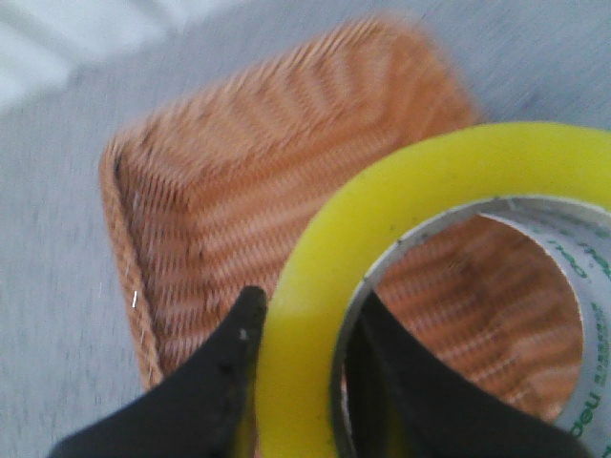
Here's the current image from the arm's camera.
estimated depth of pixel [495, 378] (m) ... 0.273
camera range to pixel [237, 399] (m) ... 0.066
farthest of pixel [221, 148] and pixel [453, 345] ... pixel [221, 148]
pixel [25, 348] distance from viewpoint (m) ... 0.373
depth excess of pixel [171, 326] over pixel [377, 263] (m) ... 0.203
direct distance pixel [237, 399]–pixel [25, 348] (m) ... 0.381
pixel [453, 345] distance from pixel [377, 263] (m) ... 0.222
